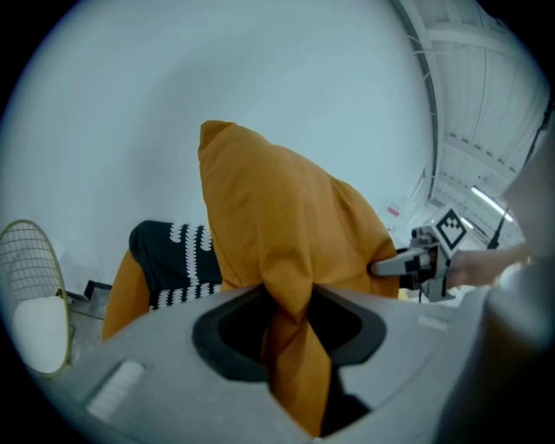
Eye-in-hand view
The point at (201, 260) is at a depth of 51.6 cm.
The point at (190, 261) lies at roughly 49.9 cm from the camera.
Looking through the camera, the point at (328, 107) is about 49.1 cm away.
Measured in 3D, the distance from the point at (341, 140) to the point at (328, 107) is 20.1 cm.
